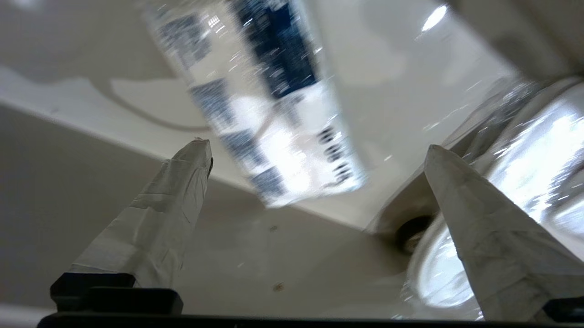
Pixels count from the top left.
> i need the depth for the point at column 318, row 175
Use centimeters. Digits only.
25.5
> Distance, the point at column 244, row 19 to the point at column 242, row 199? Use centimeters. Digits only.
17.3
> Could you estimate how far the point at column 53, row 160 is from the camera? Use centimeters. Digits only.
22.2
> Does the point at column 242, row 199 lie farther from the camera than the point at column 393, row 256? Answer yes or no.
No.
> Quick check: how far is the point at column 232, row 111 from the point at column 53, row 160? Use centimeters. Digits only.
14.1
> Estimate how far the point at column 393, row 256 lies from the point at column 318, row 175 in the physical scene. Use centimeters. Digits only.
18.7
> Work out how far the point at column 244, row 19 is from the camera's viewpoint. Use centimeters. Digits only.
18.1
